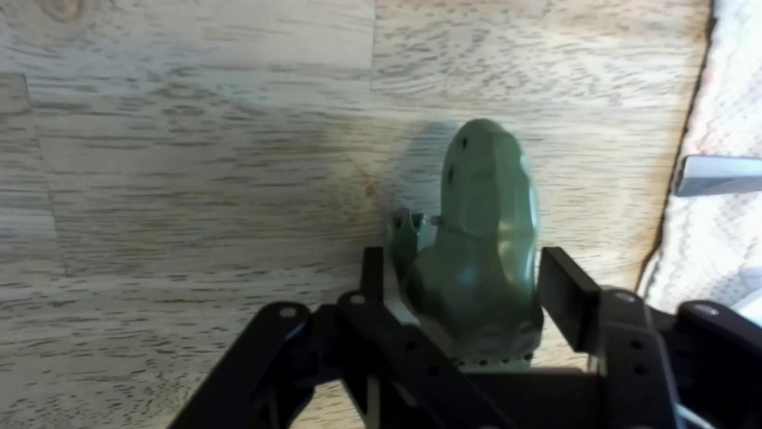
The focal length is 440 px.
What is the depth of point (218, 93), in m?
0.136
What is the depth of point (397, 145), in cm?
15.8
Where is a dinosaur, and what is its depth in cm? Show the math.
Position in the image: (483, 209)
Endpoints: (458, 131), (469, 362)
Apparent size = √((469 − 458)² + (362 − 131)²) = 231 px
Actual size ≈ 7.4 cm
Depth = focal length × actual size / apparent size = 440 × 7.4 / 231 = 14.1 cm
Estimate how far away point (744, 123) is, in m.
0.193
